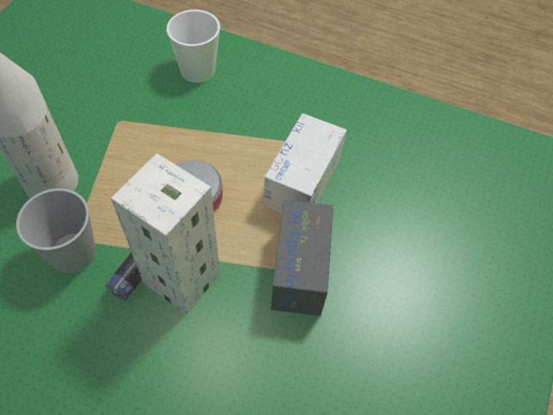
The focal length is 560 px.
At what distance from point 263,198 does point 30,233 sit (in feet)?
1.004

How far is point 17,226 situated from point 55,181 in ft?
0.359

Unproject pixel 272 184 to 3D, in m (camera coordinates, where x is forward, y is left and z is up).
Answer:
(0.732, 0.005, 0.030)

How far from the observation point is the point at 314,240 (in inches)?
26.58

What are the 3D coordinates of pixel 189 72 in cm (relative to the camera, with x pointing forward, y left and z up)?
(88.6, 13.9, 21.7)

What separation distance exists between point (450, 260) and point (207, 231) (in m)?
0.343

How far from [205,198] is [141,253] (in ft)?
0.390

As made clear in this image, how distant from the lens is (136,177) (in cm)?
55.5

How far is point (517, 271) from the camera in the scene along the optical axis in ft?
2.458

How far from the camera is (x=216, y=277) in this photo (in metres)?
0.720

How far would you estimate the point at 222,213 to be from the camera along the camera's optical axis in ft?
2.549

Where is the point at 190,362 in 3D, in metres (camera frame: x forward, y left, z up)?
(0.665, 0.104, -0.187)

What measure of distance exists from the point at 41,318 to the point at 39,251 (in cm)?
9.9

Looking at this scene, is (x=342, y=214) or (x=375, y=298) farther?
(x=342, y=214)

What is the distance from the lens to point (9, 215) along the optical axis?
2.498 ft

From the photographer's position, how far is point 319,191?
76.2 cm

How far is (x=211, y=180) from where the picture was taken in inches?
30.09

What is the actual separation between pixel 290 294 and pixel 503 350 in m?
0.271

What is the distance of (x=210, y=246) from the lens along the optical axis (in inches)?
25.27
